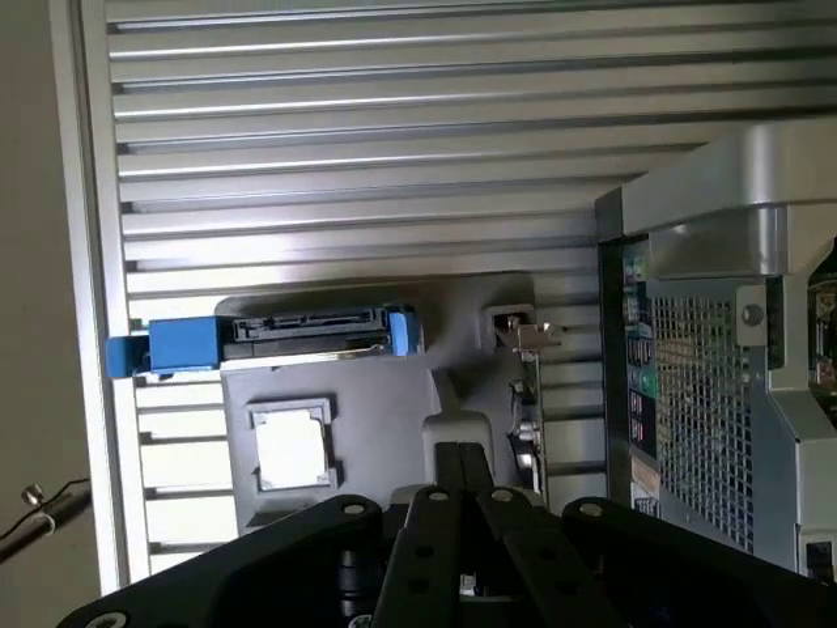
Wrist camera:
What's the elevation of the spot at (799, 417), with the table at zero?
About 15.9 cm

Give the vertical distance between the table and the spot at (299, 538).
About 26.2 cm

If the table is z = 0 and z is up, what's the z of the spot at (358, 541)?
About 25.5 cm

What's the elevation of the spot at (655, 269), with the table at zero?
About 6.2 cm

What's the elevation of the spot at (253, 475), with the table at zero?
About 1.6 cm

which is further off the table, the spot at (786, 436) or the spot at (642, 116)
The spot at (786, 436)

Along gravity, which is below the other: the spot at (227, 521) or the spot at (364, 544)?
The spot at (227, 521)

